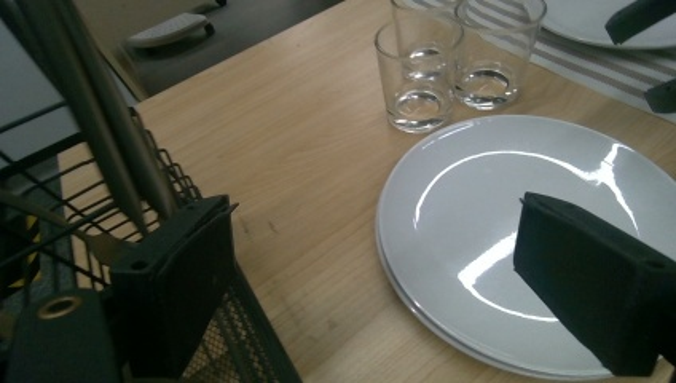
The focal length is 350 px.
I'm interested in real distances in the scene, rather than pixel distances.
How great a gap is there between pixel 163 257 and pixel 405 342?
0.645ft

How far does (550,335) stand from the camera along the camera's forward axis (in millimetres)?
197

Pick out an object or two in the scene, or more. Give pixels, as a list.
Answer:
- basket mesh (239,335)

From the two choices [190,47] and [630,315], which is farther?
[190,47]

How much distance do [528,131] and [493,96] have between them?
5.9cm

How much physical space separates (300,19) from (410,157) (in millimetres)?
1745

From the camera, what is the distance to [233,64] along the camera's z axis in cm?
47.8

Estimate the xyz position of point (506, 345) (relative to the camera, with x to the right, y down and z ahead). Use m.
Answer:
(0.095, 0.088, 0.193)

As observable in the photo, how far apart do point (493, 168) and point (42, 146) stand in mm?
1665

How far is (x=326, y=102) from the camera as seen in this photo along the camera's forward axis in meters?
0.39

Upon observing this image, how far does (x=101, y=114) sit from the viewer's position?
109 millimetres

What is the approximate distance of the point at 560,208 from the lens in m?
0.08

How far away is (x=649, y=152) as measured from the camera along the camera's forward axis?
277 mm

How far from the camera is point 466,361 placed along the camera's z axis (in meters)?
0.21

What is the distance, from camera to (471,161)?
291 mm

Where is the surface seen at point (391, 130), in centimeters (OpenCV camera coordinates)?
(5.4, -6.0, 34.5)

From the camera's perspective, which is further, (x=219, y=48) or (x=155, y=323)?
(x=219, y=48)

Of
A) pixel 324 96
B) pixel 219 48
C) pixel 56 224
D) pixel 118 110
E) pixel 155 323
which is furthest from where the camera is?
pixel 219 48
